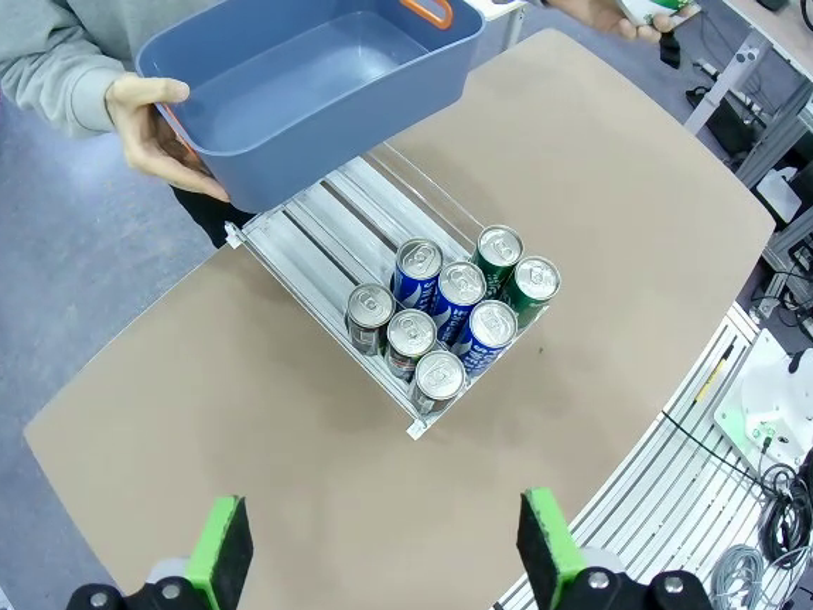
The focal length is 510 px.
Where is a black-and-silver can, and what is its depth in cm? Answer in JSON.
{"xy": [372, 305], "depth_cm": 53.9}
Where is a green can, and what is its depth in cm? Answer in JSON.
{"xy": [535, 282], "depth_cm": 53.3}
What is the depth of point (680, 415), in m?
0.779
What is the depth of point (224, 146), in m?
0.456
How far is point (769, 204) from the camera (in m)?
1.483
